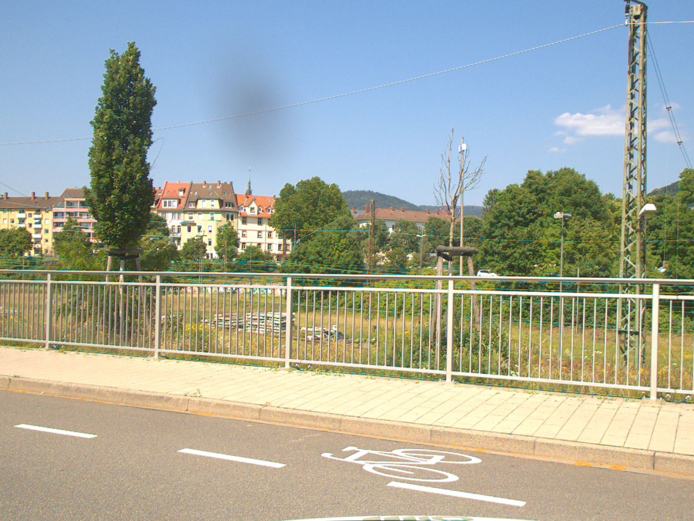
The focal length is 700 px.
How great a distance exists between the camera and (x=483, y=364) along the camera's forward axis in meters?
9.89

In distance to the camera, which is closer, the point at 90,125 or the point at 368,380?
the point at 368,380

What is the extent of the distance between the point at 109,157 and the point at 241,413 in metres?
7.92

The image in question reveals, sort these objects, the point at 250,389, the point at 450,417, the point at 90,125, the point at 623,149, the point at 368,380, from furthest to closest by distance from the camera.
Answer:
the point at 623,149 > the point at 90,125 > the point at 368,380 > the point at 250,389 > the point at 450,417

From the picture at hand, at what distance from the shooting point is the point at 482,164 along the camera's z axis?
10.8m

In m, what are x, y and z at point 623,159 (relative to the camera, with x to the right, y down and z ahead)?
(8.67, -3.01, 21.54)

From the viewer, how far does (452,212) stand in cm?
1085

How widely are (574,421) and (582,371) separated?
231cm

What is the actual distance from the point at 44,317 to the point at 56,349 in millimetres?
590

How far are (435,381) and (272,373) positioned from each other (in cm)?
227

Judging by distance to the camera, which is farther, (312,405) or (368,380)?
(368,380)

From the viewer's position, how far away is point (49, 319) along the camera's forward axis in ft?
40.3

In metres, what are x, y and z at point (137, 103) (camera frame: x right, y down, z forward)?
(-4.12, -2.94, 13.98)

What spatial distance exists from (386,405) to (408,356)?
2.93 m

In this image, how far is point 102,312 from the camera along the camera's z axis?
45.3 ft

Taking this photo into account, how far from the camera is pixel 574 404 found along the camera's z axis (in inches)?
295

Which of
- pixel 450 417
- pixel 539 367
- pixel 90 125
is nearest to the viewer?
pixel 450 417

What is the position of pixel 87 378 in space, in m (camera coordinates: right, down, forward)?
(-3.40, 1.48, 9.38)

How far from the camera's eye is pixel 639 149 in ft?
70.0

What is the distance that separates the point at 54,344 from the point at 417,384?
269 inches

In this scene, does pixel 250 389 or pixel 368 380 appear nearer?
pixel 250 389

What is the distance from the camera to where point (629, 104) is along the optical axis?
70.8 ft

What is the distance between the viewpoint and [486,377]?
870 cm
